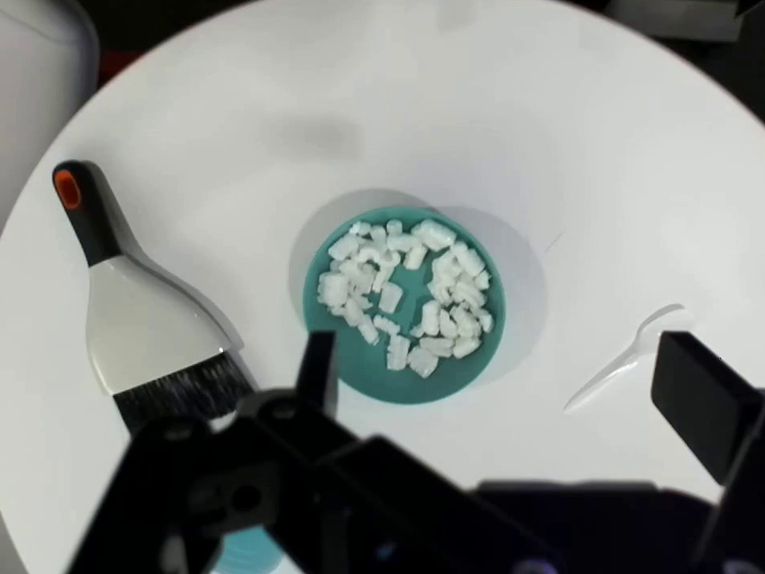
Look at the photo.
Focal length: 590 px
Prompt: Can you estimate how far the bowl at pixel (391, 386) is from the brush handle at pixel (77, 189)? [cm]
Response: Somewhere around 34.6 centimetres.

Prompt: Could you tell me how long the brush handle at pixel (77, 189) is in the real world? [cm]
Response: That's around 9.5 centimetres.

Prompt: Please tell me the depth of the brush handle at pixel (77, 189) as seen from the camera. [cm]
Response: Approximately 54.4 centimetres.

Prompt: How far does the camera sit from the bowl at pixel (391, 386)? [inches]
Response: Somewhere near 22.5 inches.

